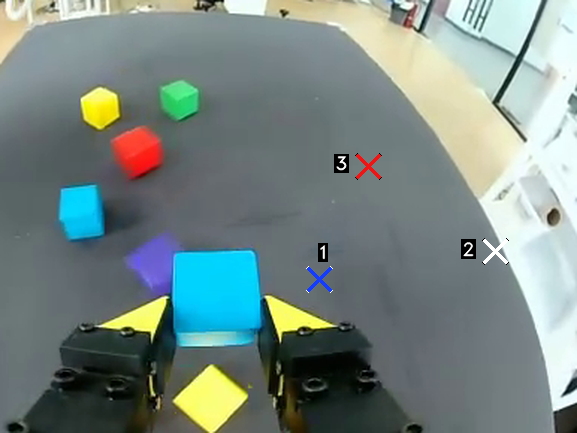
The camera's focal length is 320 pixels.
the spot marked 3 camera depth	35.3 centimeters.
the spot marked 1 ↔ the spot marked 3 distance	16.0 centimeters.
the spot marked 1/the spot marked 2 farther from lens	The spot marked 2.
